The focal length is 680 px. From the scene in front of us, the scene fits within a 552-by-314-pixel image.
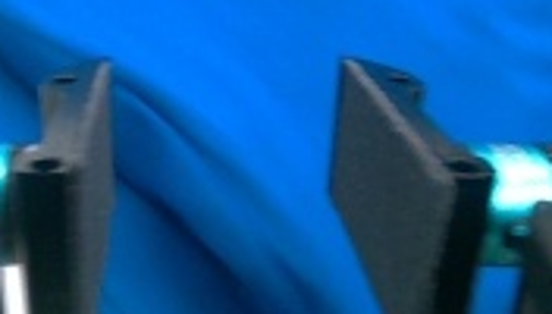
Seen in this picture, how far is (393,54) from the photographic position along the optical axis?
0.215 m

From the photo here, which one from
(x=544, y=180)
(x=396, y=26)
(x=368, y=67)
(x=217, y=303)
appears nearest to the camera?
(x=544, y=180)

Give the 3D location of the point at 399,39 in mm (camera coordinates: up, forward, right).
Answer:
(37, 218, 37)

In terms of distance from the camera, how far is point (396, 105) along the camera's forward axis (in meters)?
0.097

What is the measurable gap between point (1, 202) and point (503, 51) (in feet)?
0.622

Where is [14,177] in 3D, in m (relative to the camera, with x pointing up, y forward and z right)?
(-0.002, 0.074, -0.030)

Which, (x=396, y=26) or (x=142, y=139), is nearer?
(x=142, y=139)

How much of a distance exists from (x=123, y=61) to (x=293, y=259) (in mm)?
66

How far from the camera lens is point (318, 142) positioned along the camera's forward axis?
7.53 inches

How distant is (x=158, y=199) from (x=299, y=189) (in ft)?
0.120

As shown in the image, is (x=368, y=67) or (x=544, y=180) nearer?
(x=544, y=180)

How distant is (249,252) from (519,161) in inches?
3.49

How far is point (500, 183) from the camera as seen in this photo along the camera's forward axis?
0.283 ft

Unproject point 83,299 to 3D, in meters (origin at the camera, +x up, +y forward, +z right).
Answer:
(-0.017, 0.082, -0.024)

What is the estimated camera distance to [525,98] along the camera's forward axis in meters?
0.226

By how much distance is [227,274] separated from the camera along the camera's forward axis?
0.550 ft

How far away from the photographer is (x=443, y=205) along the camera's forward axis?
8.0cm

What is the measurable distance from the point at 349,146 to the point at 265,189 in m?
0.065

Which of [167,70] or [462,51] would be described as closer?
[167,70]

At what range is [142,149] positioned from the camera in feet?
0.561

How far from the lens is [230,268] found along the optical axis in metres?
0.167

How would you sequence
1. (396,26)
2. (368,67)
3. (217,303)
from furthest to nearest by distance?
(396,26), (217,303), (368,67)
